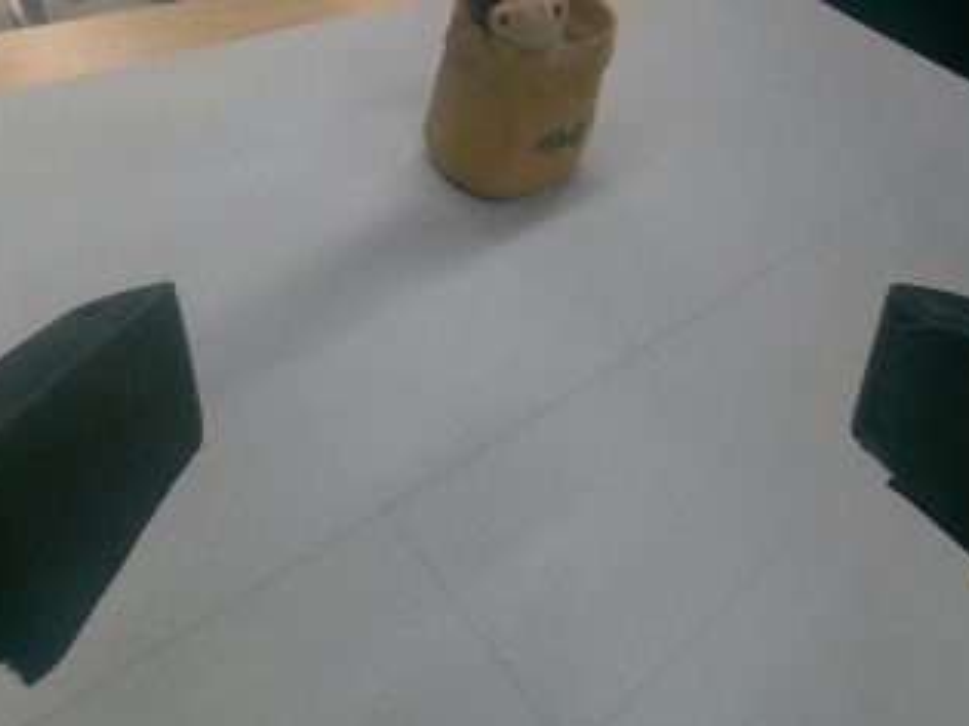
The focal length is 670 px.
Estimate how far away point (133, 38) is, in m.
0.414
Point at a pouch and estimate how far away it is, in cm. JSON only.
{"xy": [518, 103], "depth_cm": 29.1}
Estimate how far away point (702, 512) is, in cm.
24.3
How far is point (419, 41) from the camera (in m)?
0.420
